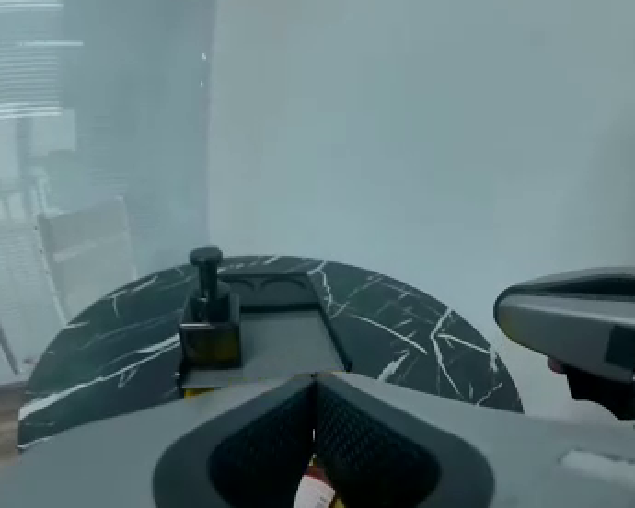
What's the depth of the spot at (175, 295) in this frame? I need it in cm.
About 58.1 cm from the camera.
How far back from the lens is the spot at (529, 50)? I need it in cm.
That's 42.2 cm.
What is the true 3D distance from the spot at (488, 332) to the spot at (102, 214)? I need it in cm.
About 119.9 cm.
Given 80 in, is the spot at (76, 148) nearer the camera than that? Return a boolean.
True
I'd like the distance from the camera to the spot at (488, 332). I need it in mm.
I'd estimate 616 mm.
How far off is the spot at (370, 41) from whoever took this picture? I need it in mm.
That's 717 mm.
